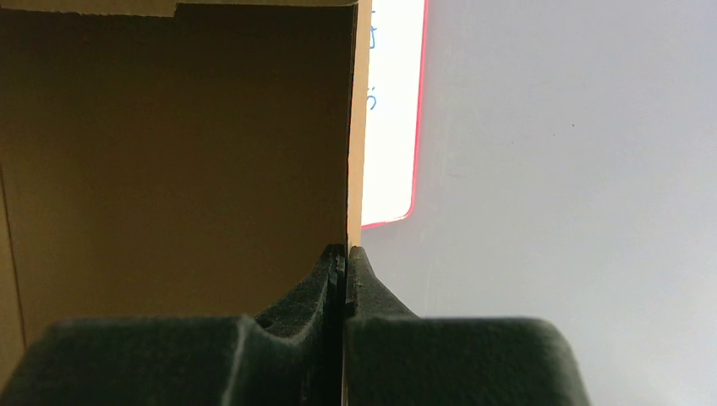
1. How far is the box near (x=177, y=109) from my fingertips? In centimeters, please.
approx. 11.8cm
